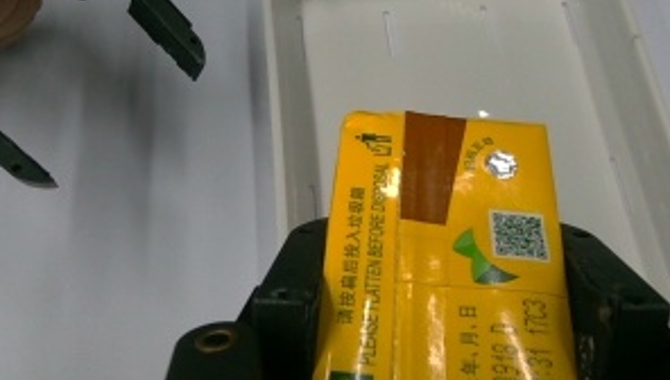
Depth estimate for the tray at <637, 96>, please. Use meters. 0.255 m.
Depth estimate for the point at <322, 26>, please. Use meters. 0.314 m.
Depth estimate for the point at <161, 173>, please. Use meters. 0.281 m.
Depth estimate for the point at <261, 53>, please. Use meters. 0.312 m.
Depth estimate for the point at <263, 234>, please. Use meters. 0.263 m.
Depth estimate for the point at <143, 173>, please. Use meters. 0.282 m.
